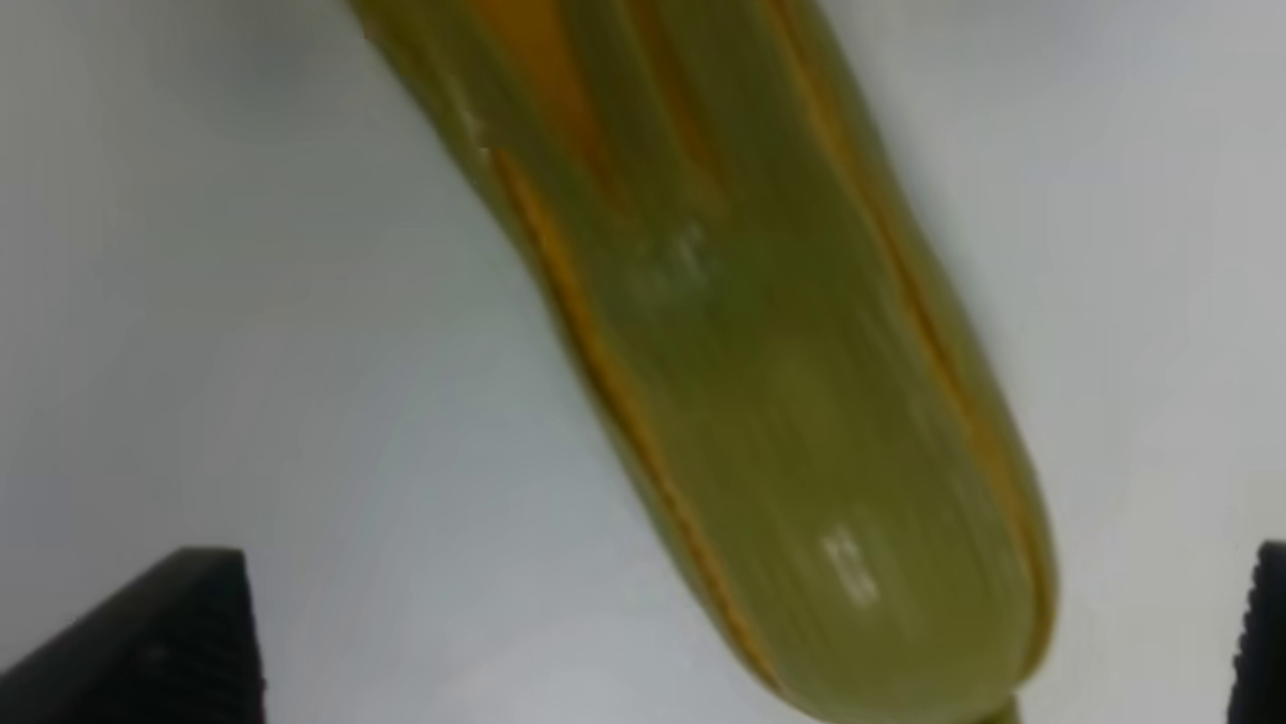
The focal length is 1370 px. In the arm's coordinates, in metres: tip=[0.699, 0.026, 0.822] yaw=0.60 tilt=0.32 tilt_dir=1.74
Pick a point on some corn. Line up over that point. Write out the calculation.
Corn: pixel (752, 340)
Spot straight below the gripper: (709, 520)
Error right in the image ≈ 0.004 m
Error up in the image ≈ 0.022 m
Image right, in the arm's axes = (cos(yaw), sin(yaw)) = (cos(0.60), sin(0.60)) = (0.825, 0.565)
Image up, in the arm's axes = (-sin(yaw), cos(yaw)) = (-0.565, 0.825)
Move = error right * image right + error up * image up = 0.004 * (0.825, 0.565) + 0.022 * (-0.565, 0.825) = (-0.009, 0.020) m
Goal = tip + move = (0.699, 0.026) + (-0.009, 0.020) = (0.690, 0.046) m
Distance to move = sqrt((-0.009)^2 + 0.020^2) = 0.022 m
Lined up already (within 0.02 m)? 0.022 >= 0.02, so no
